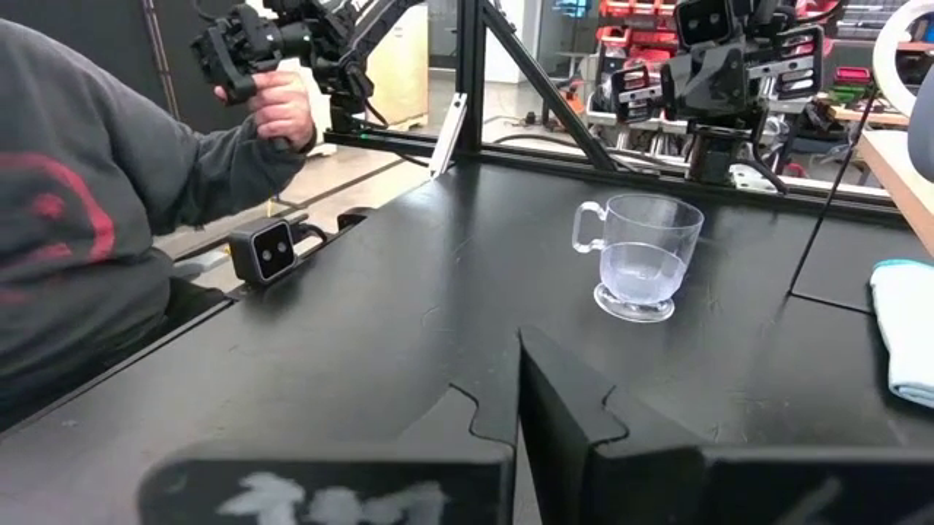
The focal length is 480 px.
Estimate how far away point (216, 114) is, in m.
2.361
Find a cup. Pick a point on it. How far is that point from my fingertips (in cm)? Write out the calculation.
Where the fingertips would meet: pixel (517, 346), depth ≈ 10.9 cm
Cup: pixel (650, 279), depth ≈ 36.7 cm
Forward = object depth − fingertip depth = 36.7 − 10.9 = 25.8 cm
Right of the fingertips ≈ 12.7 cm
Down from the fingertips ≈ -0.8 cm
Distance = √(forward² + right² + down²) = √(25.8² + 12.7² + (-0.8)²) = 28.8 cm
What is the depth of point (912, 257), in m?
0.497
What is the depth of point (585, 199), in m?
0.604
